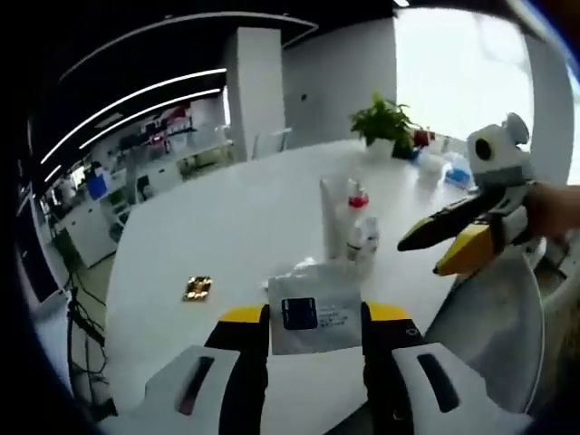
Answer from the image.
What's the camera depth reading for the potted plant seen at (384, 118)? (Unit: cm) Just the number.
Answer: 85.6
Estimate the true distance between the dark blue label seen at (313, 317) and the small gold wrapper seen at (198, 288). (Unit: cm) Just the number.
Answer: 34.4
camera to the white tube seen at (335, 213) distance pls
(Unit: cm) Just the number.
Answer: 30.3
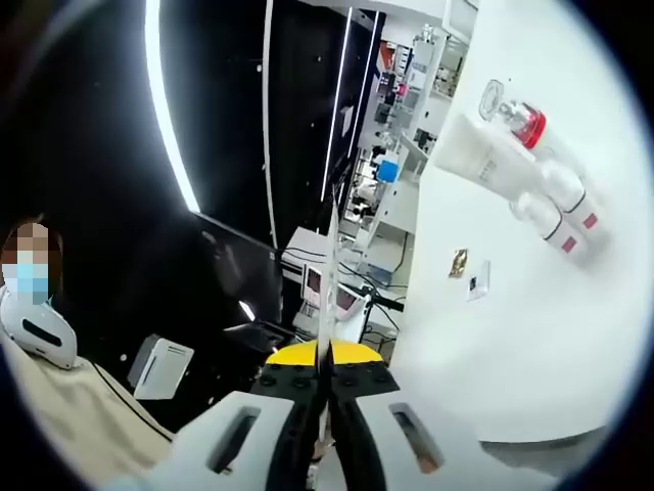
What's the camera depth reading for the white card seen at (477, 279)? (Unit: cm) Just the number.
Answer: 31.3
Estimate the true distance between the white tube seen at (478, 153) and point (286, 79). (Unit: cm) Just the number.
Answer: 344.5
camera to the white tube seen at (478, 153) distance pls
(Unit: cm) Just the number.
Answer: 13.7
